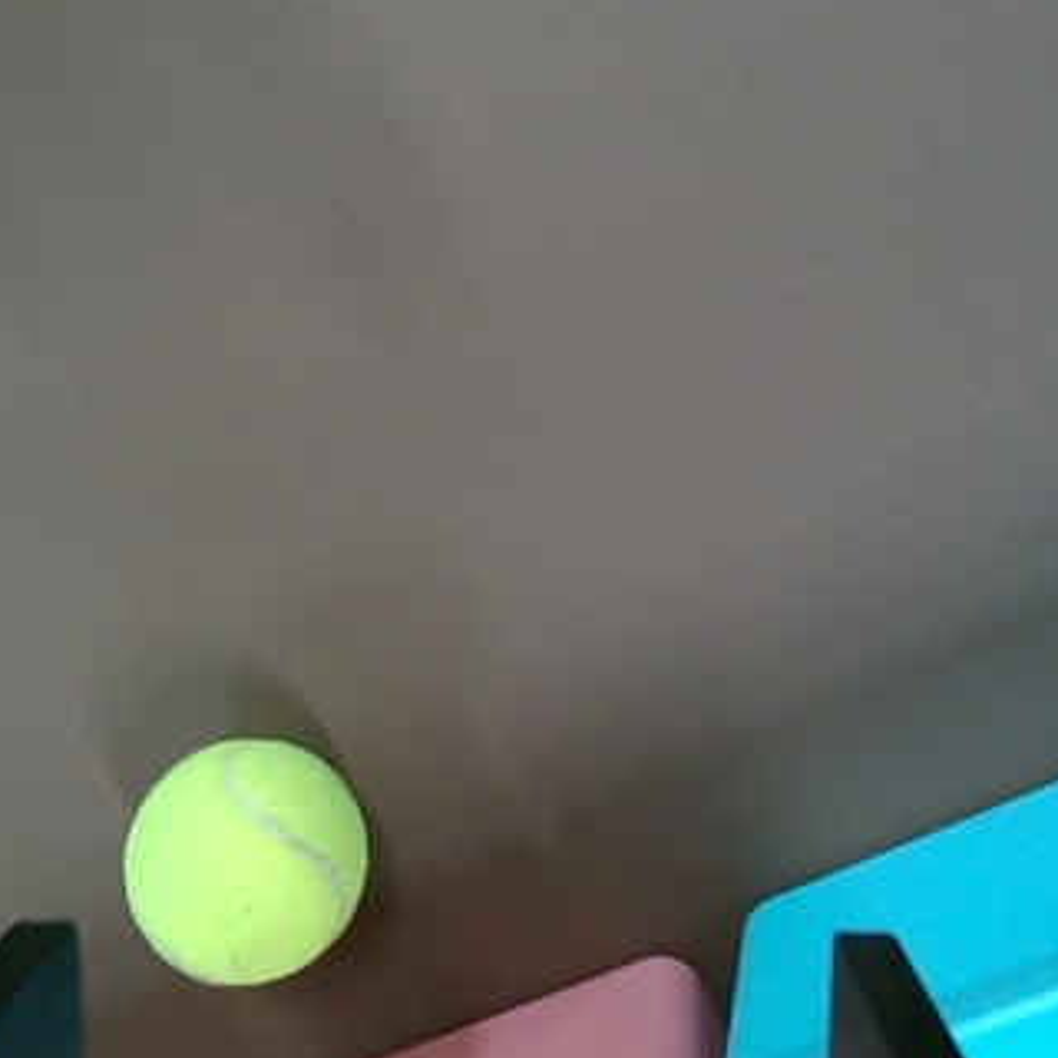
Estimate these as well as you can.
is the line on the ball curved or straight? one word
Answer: Curved
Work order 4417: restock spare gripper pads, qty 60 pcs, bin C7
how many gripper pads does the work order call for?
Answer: The work order calls for 60 pcs.
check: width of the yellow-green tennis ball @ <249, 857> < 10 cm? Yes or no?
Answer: yes
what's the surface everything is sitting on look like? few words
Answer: Plain grey-brown surface
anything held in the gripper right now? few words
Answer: No, nothing held
